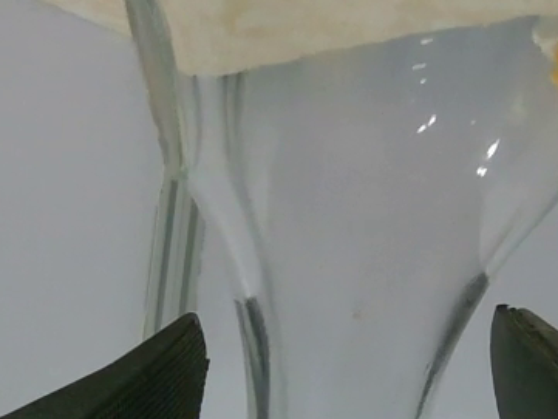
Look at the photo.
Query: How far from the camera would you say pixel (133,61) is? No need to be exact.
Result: 24 inches
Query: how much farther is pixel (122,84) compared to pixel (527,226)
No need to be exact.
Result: 7 inches
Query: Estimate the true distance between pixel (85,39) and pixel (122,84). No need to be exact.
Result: 2 inches
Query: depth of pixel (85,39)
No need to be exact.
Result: 22 inches
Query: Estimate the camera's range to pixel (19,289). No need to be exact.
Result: 21 inches
